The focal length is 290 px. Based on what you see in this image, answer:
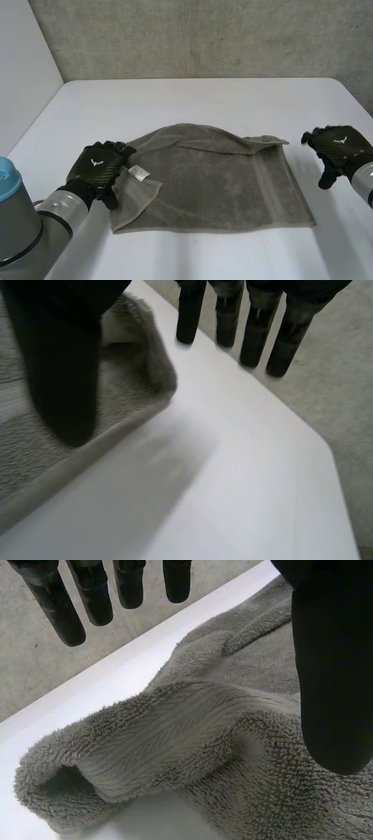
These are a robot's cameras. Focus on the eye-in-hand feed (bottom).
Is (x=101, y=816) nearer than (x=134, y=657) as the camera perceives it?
Yes

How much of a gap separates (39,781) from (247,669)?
0.723 ft

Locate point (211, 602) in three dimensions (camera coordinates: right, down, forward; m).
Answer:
(0.061, -0.233, 0.708)

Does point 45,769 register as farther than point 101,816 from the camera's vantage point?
No

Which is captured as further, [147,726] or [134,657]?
[134,657]

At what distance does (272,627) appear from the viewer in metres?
0.355

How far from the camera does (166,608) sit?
764 mm

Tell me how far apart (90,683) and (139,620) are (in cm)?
23.8

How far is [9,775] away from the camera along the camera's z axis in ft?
1.226

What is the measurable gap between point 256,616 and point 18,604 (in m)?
0.506

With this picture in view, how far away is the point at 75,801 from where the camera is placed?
19.3cm

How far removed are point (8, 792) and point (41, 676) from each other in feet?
1.264

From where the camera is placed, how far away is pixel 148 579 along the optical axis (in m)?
0.726

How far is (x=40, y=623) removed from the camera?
2.093 ft

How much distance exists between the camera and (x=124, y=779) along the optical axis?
171mm

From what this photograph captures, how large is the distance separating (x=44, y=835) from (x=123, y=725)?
0.145 meters

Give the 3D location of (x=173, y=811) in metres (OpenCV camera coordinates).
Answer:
(-0.009, 0.073, 0.190)

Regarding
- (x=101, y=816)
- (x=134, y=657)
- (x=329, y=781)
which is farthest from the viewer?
(x=134, y=657)

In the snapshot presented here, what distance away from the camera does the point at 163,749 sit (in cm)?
16.6

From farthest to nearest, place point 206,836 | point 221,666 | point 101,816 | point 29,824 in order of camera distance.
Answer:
point 221,666, point 29,824, point 101,816, point 206,836

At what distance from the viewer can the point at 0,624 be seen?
0.606 metres

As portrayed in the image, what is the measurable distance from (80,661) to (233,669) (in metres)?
0.484

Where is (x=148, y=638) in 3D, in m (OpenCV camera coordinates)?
(-0.086, -0.142, 0.682)
